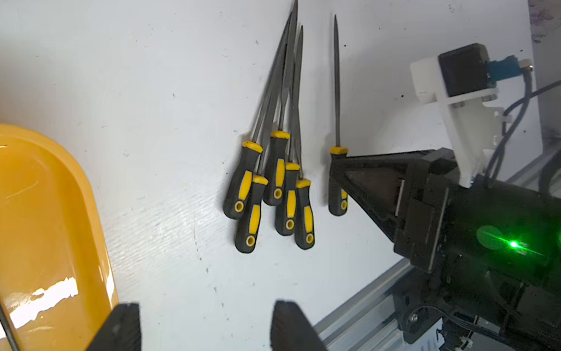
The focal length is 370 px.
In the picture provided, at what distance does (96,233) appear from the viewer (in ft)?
0.647

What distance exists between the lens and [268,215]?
35.3 cm

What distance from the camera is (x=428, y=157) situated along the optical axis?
0.312 meters

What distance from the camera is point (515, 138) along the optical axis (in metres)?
0.592

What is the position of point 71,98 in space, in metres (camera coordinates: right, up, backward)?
(-0.144, 0.049, -0.231)

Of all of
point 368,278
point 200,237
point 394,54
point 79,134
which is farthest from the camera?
point 368,278

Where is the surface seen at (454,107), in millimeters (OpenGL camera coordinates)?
(118, 47, -284)

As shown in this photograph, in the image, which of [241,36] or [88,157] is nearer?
[88,157]

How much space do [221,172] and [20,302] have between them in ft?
0.549

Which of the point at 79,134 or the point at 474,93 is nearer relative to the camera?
the point at 79,134

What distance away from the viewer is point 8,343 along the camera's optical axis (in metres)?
0.237

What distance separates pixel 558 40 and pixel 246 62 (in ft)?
1.841

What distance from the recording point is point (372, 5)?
0.387 metres

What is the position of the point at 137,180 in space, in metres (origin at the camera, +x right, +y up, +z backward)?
(-0.109, -0.004, -0.272)

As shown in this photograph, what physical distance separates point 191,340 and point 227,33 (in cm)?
24.2

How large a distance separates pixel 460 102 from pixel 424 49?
19.0 centimetres

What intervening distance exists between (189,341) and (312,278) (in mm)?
134

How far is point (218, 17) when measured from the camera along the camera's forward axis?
28.6cm

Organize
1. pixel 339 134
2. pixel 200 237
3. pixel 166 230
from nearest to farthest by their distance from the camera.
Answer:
1. pixel 166 230
2. pixel 200 237
3. pixel 339 134

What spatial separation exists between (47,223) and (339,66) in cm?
28.9

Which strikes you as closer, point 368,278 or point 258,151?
point 258,151

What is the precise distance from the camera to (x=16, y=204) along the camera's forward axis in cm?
22.2

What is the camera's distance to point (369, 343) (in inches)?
18.46
